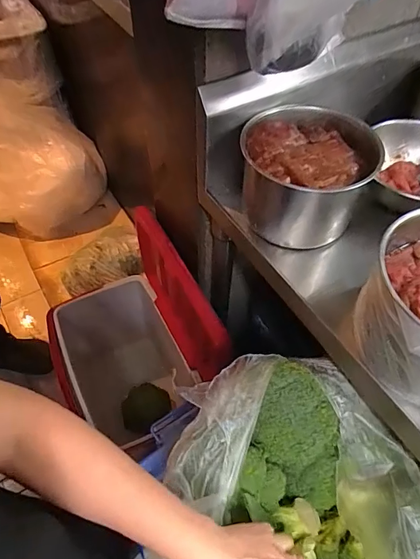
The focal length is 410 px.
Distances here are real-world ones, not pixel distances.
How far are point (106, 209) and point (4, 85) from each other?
61.4 centimetres

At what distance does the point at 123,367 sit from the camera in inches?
53.37

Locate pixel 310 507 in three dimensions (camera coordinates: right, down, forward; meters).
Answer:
(0.126, 0.287, 0.499)

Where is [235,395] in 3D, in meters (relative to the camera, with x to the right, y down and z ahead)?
(0.029, 0.139, 0.474)

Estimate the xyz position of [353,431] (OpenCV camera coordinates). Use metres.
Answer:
(0.167, 0.180, 0.471)

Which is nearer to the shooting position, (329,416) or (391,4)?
(329,416)

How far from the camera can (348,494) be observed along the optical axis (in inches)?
18.25

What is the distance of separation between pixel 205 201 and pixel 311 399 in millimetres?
323

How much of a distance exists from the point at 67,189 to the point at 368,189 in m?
1.163

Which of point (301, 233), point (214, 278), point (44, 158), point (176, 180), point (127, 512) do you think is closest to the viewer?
point (127, 512)

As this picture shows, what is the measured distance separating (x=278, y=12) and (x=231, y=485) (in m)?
0.493

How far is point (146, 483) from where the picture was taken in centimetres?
35.0

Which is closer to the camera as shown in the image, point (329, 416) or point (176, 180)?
point (329, 416)

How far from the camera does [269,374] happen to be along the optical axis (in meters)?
0.483

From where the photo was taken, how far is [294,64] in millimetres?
462

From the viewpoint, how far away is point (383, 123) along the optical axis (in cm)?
62.8

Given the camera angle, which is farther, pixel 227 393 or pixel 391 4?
pixel 391 4

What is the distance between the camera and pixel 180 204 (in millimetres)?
1783

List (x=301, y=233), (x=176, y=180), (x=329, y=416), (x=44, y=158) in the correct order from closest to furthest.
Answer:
(x=329, y=416), (x=301, y=233), (x=44, y=158), (x=176, y=180)

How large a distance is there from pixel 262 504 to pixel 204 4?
20.80 inches

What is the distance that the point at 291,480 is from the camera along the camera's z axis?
0.508 metres

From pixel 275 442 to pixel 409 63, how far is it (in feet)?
2.010

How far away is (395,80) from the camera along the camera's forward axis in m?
0.672
